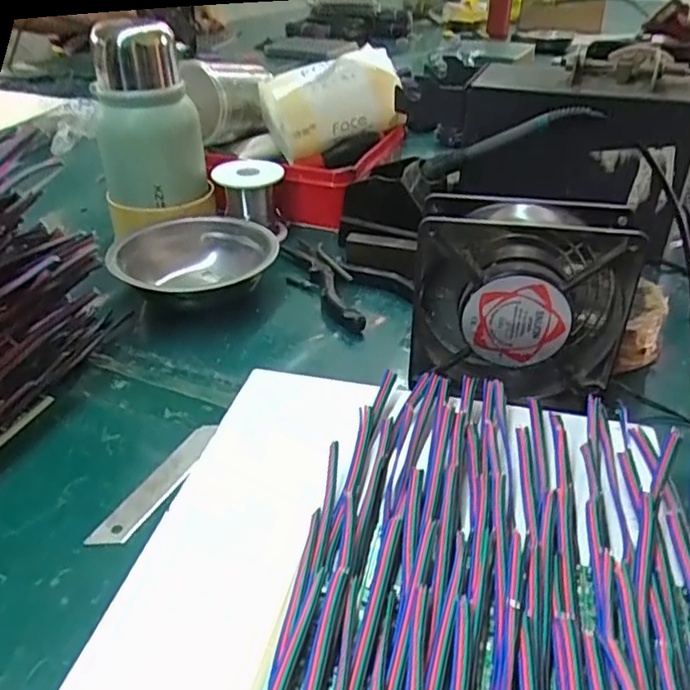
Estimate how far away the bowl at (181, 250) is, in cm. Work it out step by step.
Opposite edges: (105, 263), (279, 248)
Real size ≈ 14.1 cm
Size in the image = √((279 - 105)² + (263 - 248)²) = 175 px
Focal length ≈ 630 px
Depth = focal length · real size / size in the image = 630 · 14.1 / 175 = 50.8 cm
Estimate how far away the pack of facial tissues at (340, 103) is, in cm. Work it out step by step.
Opposite edges: (265, 125), (399, 78)
Real size ≈ 14.6 cm
Size in the image = √((399 - 265)² + (125 - 78)²) = 142 px
Depth = focal length · real size / size in the image = 630 · 14.6 / 142 = 64.8 cm
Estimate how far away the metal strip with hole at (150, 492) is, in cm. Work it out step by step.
Opposite edges: (97, 546), (217, 426)
Real size ≈ 9.2 cm
Size in the image = √((217 - 97)² + (546 - 426)²) = 170 px
Depth = focal length · real size / size in the image = 630 · 9.2 / 170 = 34.1 cm
